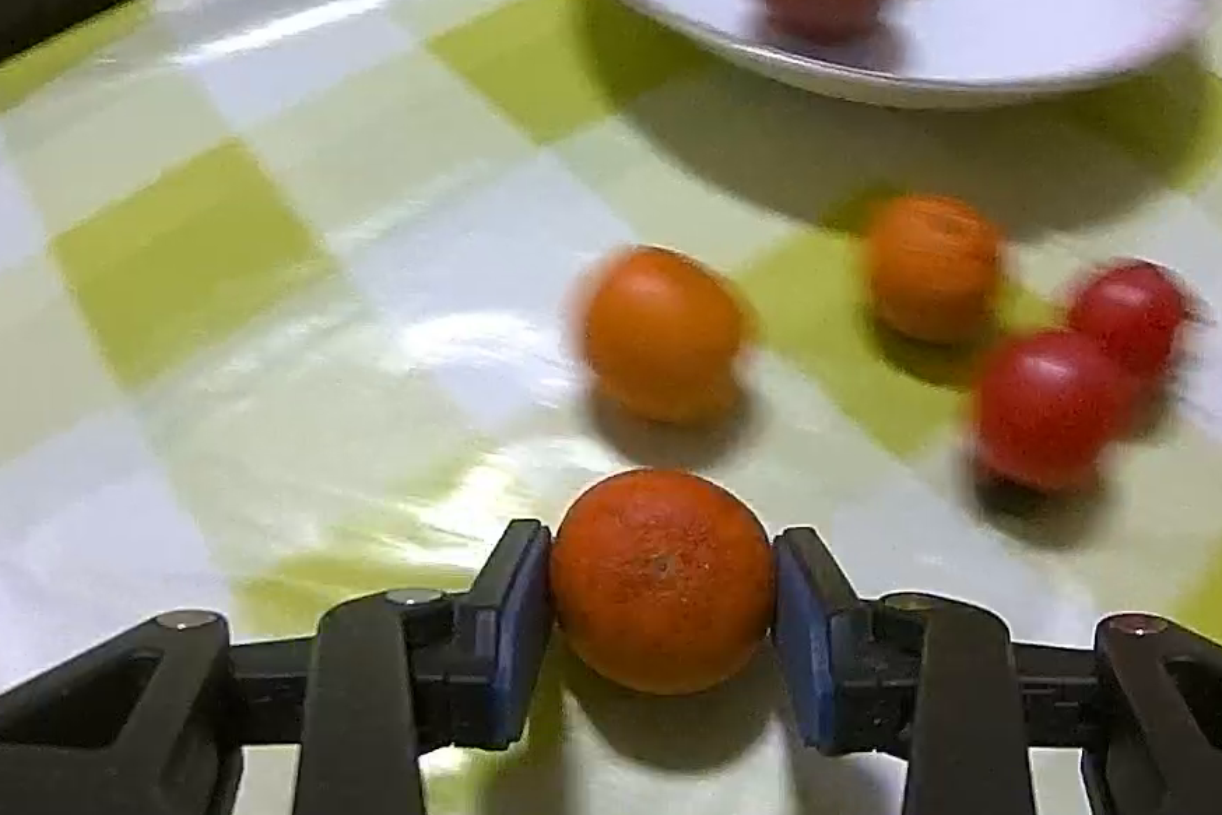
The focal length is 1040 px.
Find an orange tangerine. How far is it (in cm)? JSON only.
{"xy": [660, 596], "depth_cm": 13.3}
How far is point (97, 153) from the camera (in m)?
0.238
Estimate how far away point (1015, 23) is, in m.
0.265
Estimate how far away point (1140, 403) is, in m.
0.197
